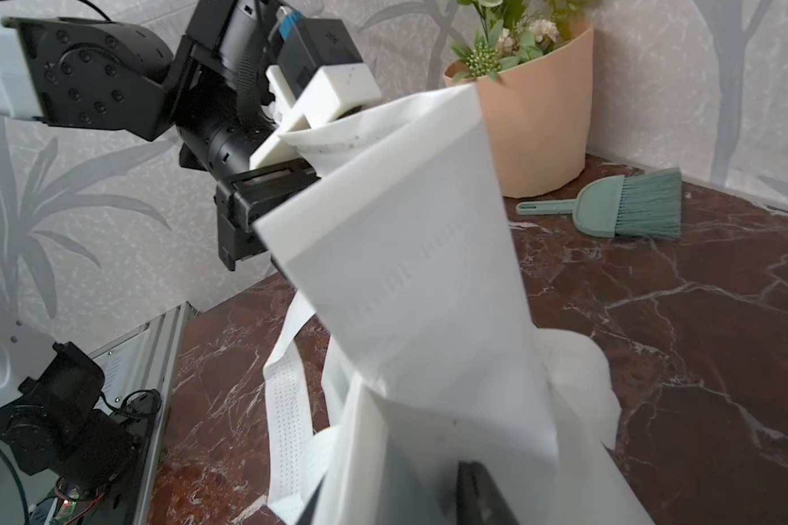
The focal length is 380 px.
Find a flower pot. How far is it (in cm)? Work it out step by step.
Pixel: (536, 105)
Edge pixels: (535, 59), (564, 184)
Apparent span = sqrt((564 - 535)**2 + (184 - 59)**2) = 128 px
Actual span ~ 17.4 cm
Distance from the camera = focal length * actual span / apparent span = 380 * 17.4 / 128 = 51.7 cm
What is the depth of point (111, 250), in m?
0.631
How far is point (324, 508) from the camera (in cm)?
6.1
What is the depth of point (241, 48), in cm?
24.6
